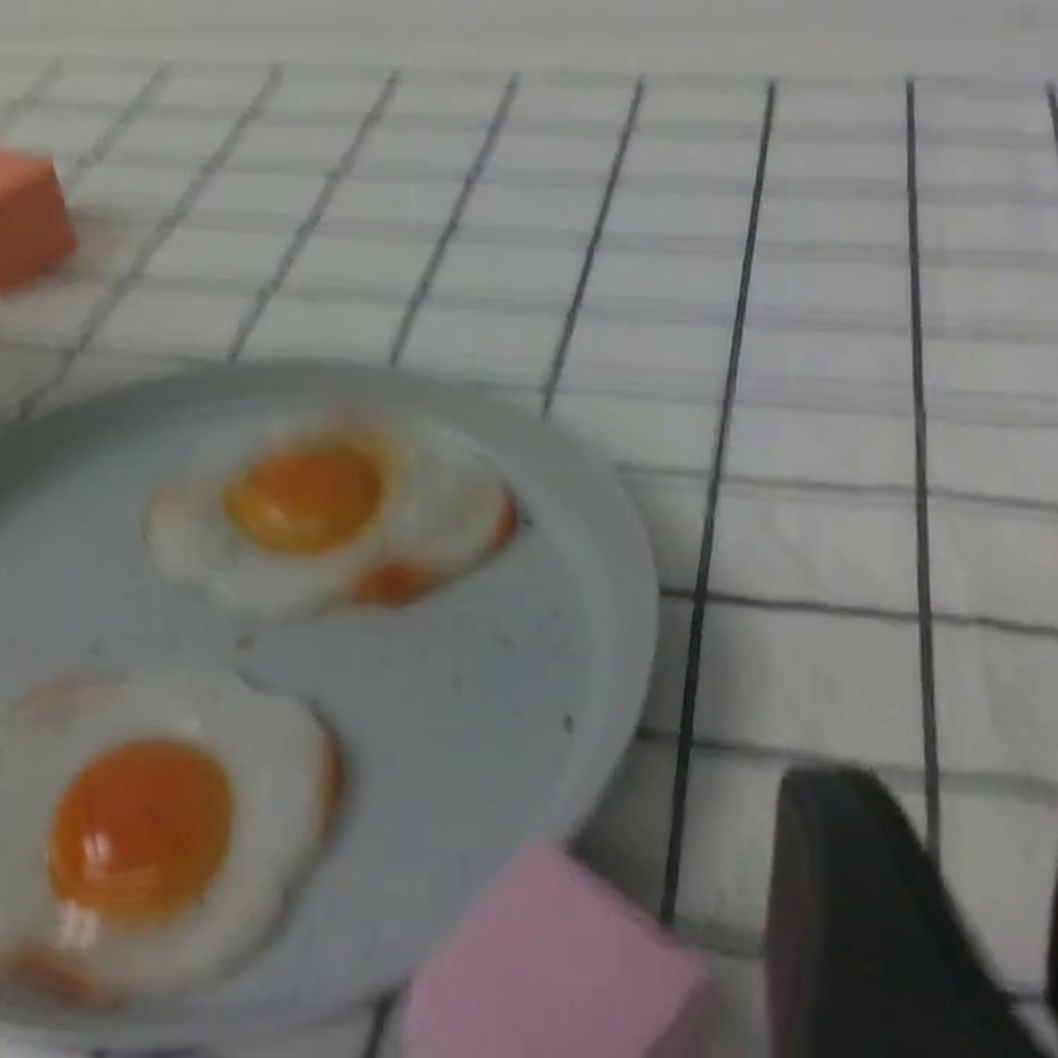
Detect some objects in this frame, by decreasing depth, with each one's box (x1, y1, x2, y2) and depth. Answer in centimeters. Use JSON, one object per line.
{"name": "fried egg", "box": [145, 416, 517, 620], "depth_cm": 31.6}
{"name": "pink block", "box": [403, 846, 708, 1058], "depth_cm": 20.2}

